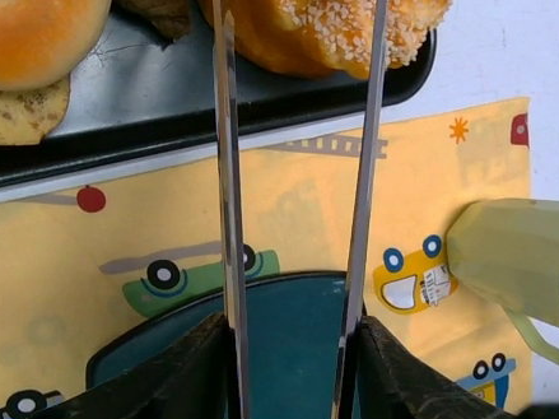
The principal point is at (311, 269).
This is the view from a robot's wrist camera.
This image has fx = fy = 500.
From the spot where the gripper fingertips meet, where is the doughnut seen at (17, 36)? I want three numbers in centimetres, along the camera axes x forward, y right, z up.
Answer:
2.5, -9.8, 9.9
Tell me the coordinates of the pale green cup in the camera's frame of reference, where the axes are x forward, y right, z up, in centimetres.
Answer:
29.3, 14.5, 0.5
